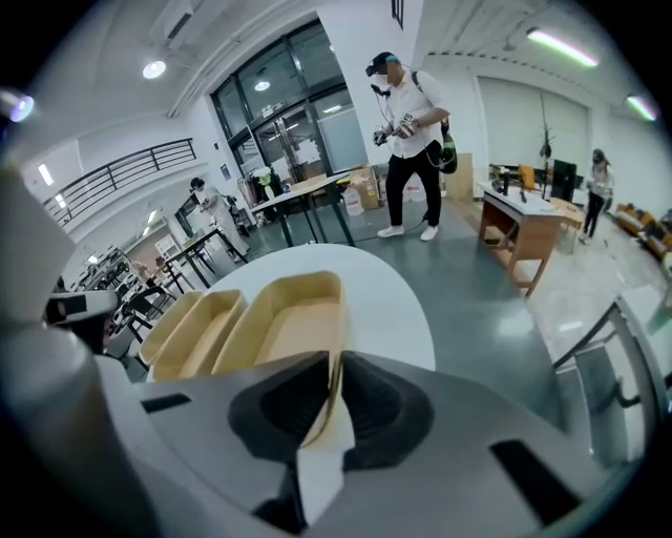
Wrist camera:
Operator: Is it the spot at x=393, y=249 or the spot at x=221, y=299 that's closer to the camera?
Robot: the spot at x=221, y=299
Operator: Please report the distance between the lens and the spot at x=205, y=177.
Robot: 356.4 cm
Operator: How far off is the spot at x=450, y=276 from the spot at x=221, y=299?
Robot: 129.4 cm
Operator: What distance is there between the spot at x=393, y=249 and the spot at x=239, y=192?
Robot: 441.1 cm
